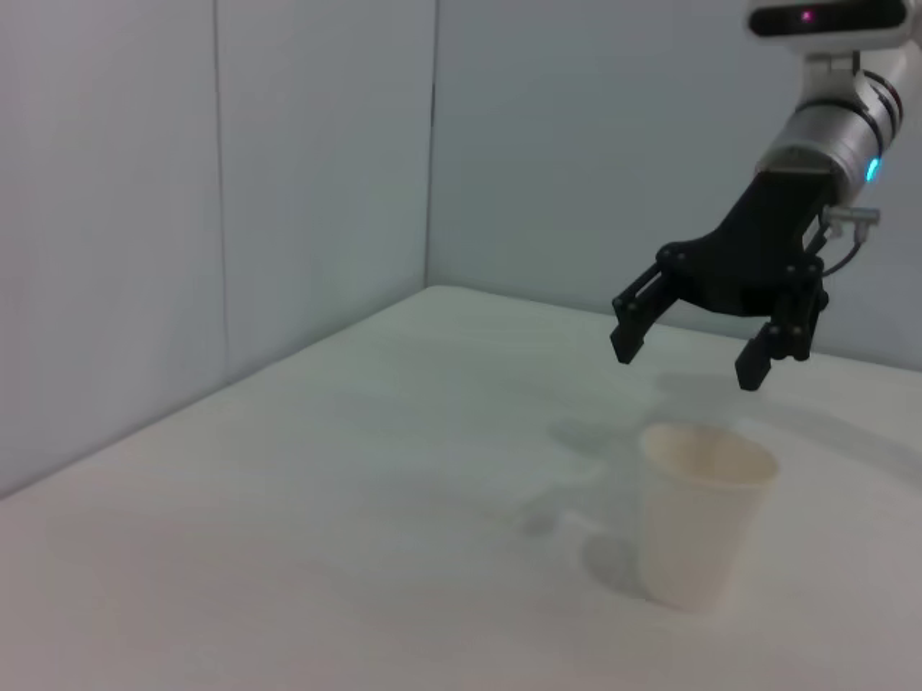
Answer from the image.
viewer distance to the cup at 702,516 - 43.9 cm
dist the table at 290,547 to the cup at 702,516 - 22.0 cm
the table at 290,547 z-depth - 48.6 cm
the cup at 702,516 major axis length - 9.6 cm
